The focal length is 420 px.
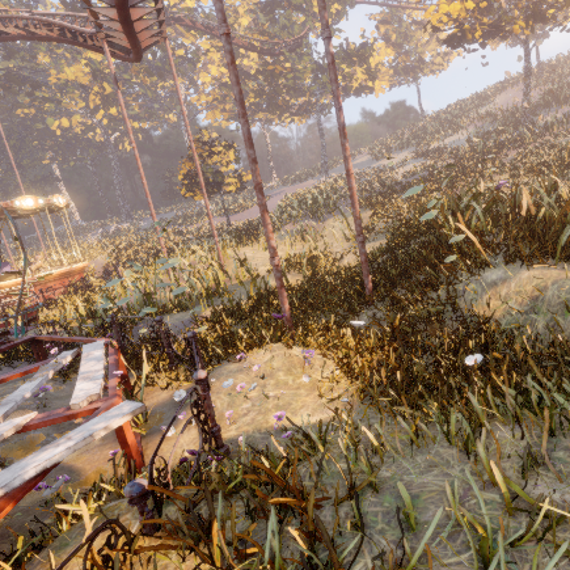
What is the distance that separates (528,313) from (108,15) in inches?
573

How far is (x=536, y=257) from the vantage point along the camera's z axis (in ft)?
21.8

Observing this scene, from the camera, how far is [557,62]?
4616 cm

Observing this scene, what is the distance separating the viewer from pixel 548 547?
76.6 inches

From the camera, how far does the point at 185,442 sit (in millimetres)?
6104

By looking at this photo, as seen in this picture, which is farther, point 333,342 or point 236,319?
point 236,319

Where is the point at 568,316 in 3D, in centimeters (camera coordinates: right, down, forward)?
(400, 45, 547)

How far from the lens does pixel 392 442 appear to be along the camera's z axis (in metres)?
3.44

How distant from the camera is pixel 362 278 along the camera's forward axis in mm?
10231

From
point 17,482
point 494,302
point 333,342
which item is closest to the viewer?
point 17,482

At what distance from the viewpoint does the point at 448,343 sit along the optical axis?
6.52 metres

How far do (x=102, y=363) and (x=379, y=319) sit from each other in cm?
503

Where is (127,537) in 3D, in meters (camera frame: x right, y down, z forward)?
(-1.00, 1.64, 2.79)

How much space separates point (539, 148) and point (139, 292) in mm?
20804

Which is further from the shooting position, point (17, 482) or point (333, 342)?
point (333, 342)

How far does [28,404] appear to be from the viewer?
8.09m

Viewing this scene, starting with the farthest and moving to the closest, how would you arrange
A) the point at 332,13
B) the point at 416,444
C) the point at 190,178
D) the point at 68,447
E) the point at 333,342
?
the point at 332,13, the point at 190,178, the point at 333,342, the point at 68,447, the point at 416,444

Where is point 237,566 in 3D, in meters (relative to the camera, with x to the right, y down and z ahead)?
(-0.26, 1.58, 2.33)

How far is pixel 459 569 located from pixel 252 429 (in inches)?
165

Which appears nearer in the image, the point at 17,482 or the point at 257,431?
the point at 17,482

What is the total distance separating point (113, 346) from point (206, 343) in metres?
2.26

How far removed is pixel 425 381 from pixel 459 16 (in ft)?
90.4

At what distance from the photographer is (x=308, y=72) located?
42108mm
